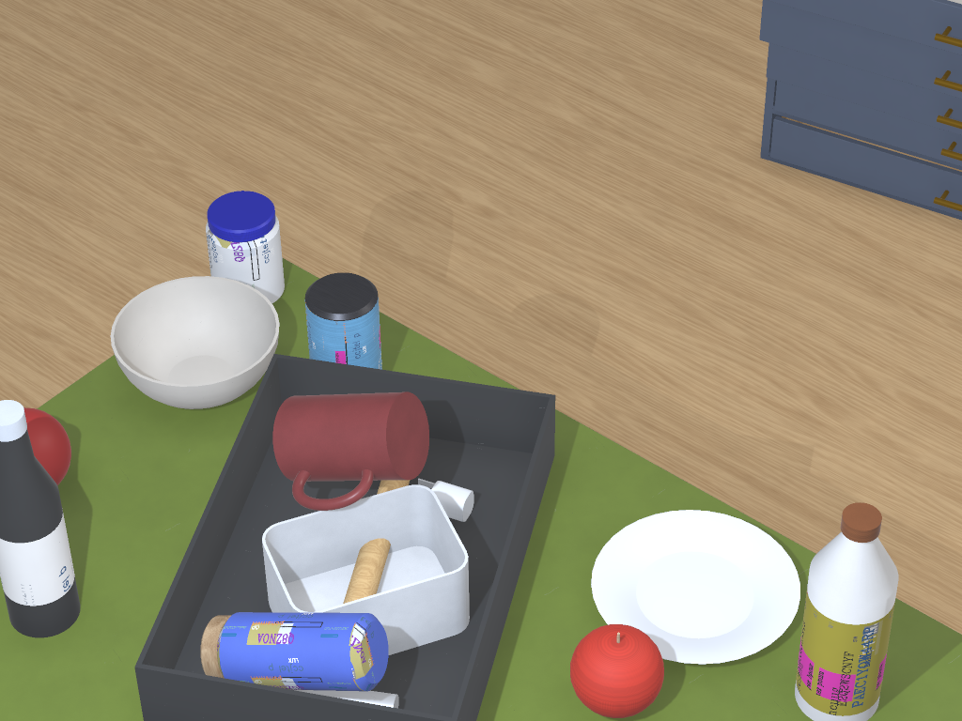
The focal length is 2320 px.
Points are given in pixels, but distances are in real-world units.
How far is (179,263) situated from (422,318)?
0.42m

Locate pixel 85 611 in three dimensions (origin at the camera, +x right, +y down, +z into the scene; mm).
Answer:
(-336, 213, 1971)

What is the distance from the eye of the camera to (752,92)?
13.577ft

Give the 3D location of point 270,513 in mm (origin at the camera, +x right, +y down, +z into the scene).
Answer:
(-186, 135, 2052)

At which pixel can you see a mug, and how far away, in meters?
(349, 442), 1.939 meters

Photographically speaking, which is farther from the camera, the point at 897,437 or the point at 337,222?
the point at 337,222

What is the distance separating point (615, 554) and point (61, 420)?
0.54 meters

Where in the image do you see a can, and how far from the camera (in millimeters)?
(344, 320), 2070 millimeters

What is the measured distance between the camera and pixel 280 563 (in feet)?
6.45

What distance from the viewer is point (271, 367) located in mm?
2088

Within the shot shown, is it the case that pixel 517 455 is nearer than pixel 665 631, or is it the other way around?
pixel 665 631

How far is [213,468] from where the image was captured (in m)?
2.10

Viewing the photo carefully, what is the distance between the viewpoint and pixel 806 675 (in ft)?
6.08

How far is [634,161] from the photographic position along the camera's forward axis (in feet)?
13.09

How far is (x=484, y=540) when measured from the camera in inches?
79.71

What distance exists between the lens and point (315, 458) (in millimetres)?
1959

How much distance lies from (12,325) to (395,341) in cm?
160.3

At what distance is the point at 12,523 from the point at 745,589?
0.61 metres

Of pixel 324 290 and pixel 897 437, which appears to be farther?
pixel 897 437
